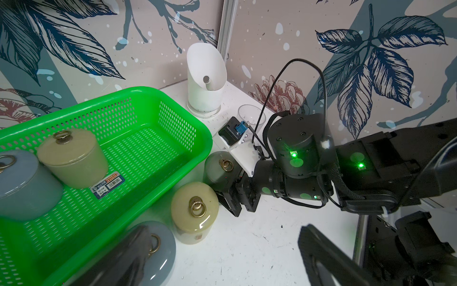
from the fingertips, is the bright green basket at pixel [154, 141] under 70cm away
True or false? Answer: True.
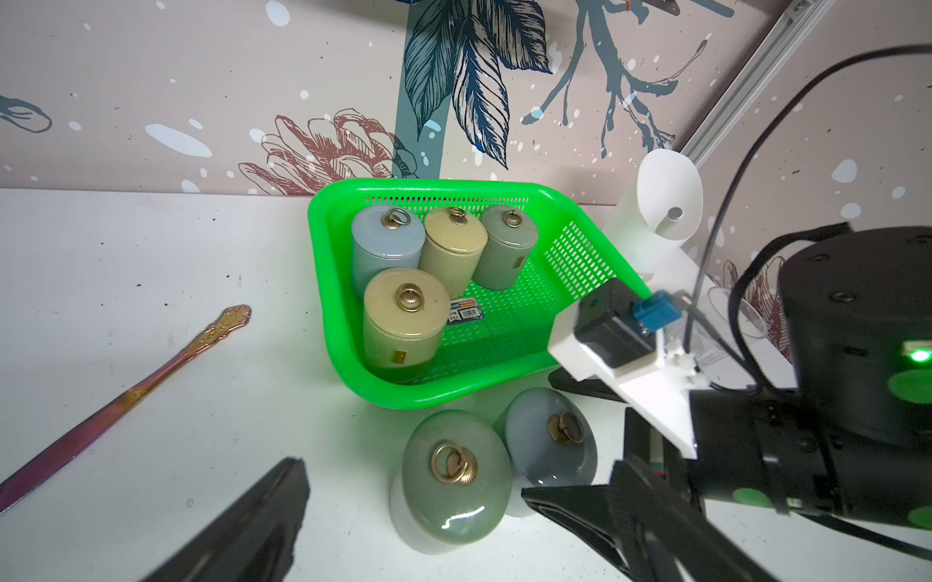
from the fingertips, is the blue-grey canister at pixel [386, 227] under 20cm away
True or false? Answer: False.
